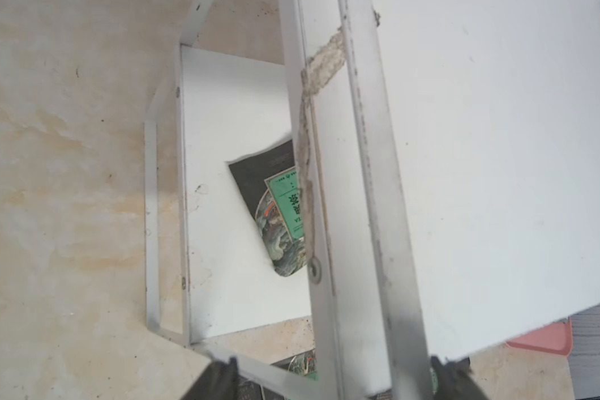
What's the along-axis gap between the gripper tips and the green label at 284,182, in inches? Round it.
7
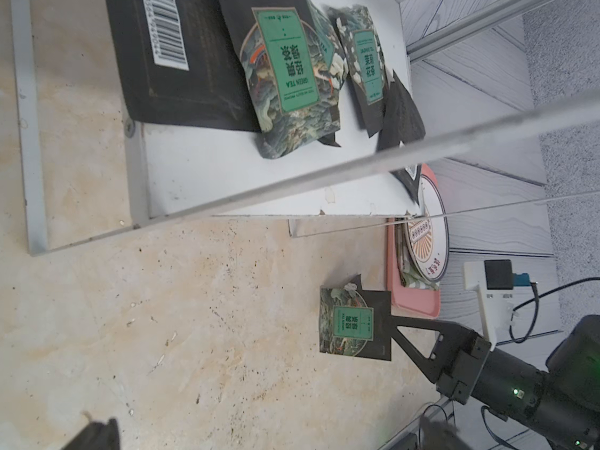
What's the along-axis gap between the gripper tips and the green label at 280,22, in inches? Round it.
6
